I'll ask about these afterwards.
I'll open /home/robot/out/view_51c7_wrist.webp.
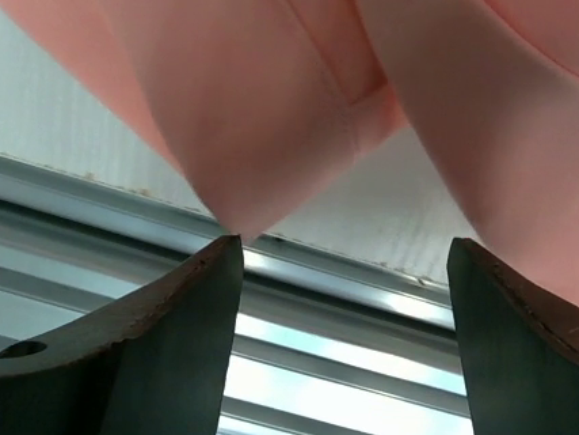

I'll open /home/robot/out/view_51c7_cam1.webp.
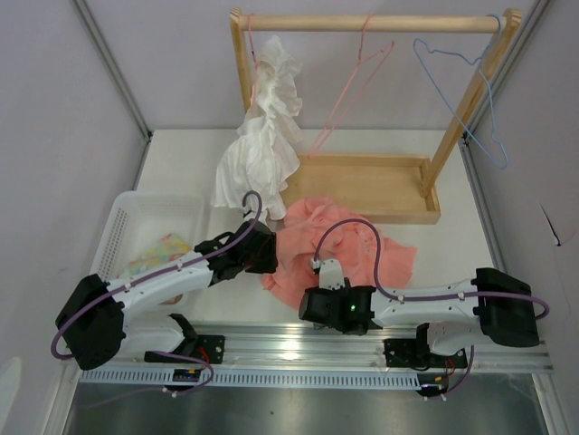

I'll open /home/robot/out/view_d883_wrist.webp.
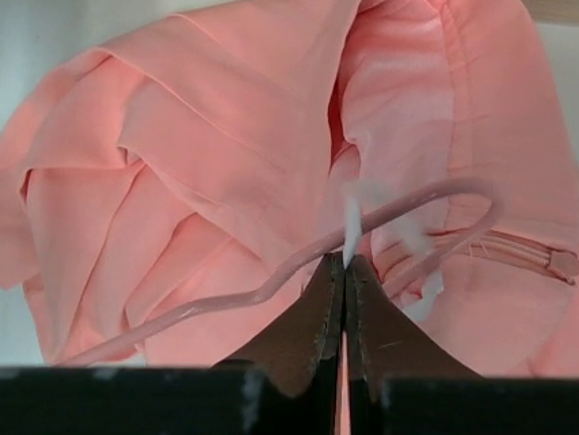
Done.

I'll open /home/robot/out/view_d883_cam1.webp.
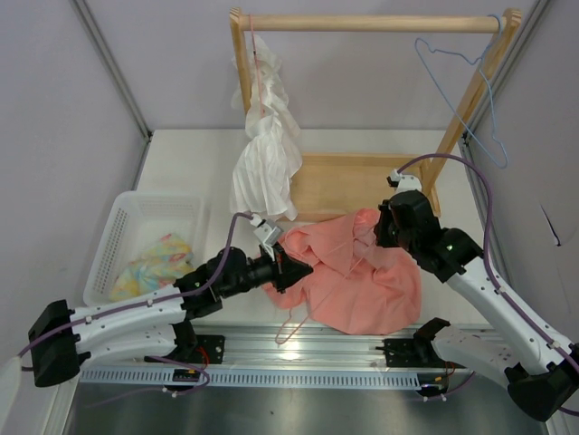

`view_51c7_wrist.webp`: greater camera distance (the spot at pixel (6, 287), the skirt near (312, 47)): the spot at pixel (6, 287)
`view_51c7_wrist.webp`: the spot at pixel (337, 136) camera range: 15 cm
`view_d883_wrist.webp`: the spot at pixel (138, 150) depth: 35 cm
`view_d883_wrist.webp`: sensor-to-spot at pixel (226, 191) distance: 34 cm
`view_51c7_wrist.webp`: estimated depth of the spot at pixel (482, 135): 15 cm
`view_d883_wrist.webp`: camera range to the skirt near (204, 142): 35 cm
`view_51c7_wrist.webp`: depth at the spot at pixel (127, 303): 10 cm
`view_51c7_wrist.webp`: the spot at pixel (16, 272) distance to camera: 21 cm
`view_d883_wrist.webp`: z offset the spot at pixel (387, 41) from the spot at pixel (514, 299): 4 cm
